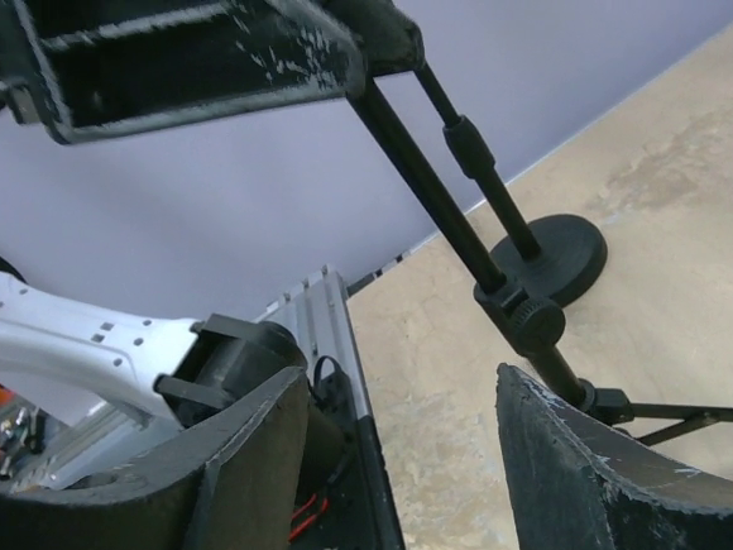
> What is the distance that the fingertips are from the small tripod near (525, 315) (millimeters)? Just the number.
82
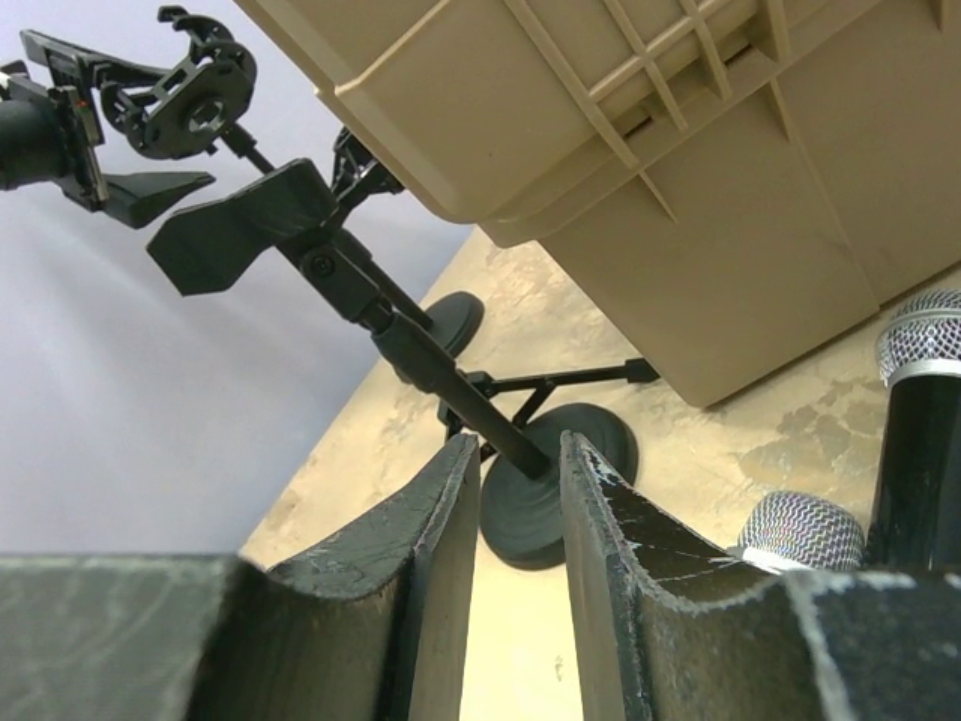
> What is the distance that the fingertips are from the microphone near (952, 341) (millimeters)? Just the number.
192
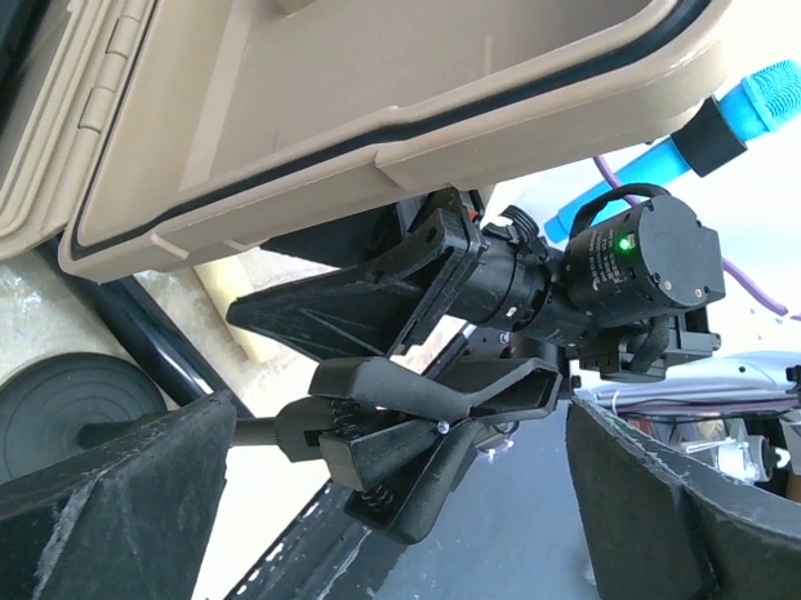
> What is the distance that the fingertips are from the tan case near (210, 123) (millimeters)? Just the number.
170
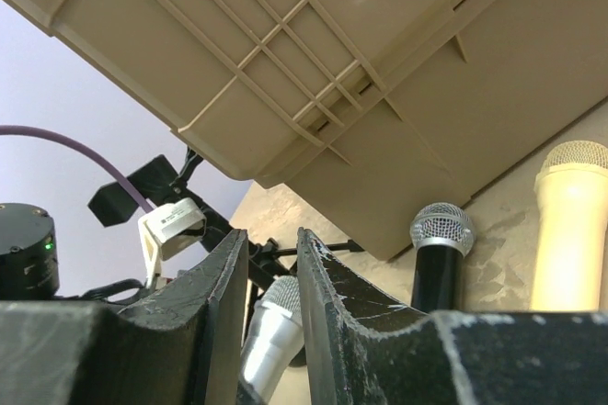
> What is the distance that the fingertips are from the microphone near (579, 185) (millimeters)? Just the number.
230
